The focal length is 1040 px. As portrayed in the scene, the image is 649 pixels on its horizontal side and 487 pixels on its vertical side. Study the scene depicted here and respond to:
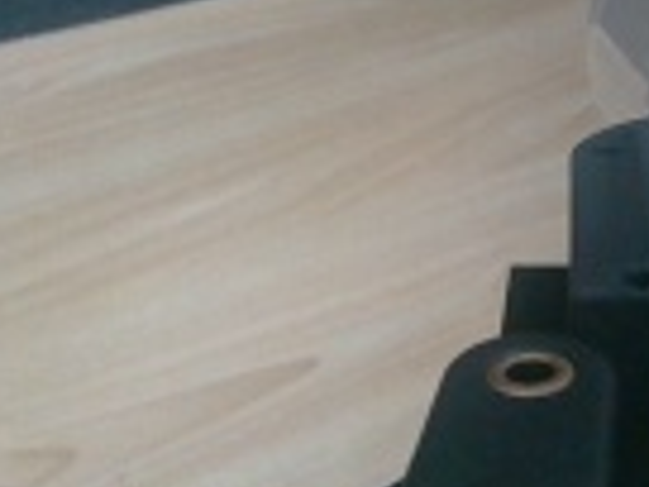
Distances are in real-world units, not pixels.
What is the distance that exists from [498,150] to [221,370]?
0.432ft

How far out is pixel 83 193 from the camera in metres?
0.392

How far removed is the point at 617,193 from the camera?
96 mm

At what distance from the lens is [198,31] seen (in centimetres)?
45.0

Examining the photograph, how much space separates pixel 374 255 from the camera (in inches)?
14.27

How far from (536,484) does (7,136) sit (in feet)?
1.239

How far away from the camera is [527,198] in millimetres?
374

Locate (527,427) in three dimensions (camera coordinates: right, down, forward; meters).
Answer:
(0.013, 0.012, 0.068)

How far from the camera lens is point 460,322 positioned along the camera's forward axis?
341mm

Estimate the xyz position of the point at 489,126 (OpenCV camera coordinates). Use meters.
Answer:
(0.064, -0.045, 0.401)

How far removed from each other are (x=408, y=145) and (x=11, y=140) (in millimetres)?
143

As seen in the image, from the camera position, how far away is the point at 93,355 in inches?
13.61

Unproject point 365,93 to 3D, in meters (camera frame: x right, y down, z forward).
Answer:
(0.017, -0.060, 0.418)

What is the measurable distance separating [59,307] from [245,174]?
0.256ft

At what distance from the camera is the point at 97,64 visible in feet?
1.442

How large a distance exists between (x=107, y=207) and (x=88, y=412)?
8.2 cm

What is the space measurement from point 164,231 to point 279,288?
4.8 centimetres

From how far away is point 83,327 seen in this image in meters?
0.354
